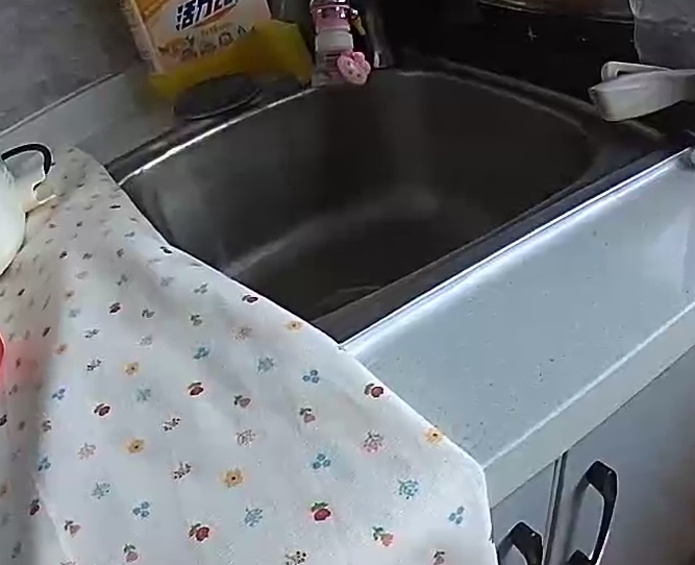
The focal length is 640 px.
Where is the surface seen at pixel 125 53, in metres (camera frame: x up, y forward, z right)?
(0.261, 0.639, -0.227)

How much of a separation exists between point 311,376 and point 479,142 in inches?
13.93

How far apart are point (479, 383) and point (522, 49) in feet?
1.172

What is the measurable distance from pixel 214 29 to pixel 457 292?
0.438 m

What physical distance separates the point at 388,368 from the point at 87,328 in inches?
6.39

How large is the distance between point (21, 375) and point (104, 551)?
0.151 meters

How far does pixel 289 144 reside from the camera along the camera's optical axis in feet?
1.997

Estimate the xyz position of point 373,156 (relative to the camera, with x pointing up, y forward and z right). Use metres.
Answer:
(0.125, 0.627, 0.026)

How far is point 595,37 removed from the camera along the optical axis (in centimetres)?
45.3

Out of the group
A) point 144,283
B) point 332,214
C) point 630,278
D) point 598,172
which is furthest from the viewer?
point 332,214

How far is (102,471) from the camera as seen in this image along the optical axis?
0.248 m

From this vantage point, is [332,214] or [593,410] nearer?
[593,410]

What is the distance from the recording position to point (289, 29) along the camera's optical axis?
581 mm

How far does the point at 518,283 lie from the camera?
312mm

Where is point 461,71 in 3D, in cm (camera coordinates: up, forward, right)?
(19.6, 55.7, 10.3)

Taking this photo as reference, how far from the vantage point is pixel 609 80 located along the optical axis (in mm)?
342

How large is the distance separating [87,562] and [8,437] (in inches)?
4.38

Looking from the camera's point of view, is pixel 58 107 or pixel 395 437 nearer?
pixel 395 437

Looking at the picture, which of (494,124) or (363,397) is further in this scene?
(494,124)

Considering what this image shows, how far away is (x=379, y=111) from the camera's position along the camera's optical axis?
0.598 metres

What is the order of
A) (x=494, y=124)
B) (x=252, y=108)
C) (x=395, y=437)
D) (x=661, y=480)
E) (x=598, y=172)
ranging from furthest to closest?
(x=252, y=108) > (x=494, y=124) > (x=661, y=480) > (x=598, y=172) > (x=395, y=437)

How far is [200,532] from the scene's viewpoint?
0.722 feet

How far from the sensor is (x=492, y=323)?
11.48 inches
